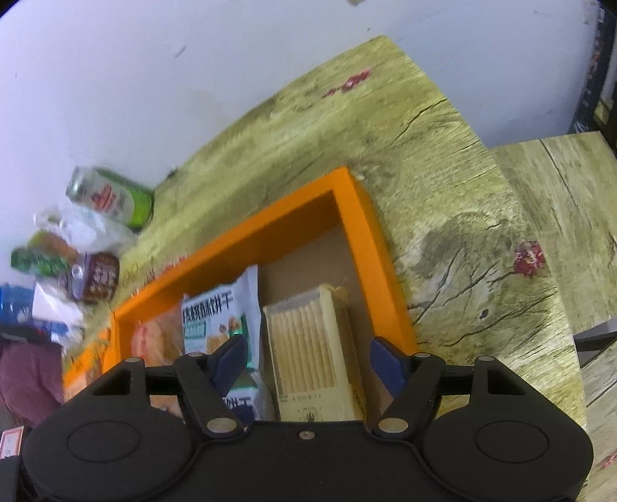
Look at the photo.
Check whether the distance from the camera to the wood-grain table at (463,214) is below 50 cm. Yes
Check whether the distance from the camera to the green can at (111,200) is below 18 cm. No
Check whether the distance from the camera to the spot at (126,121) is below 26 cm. No
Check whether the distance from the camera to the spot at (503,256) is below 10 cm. No
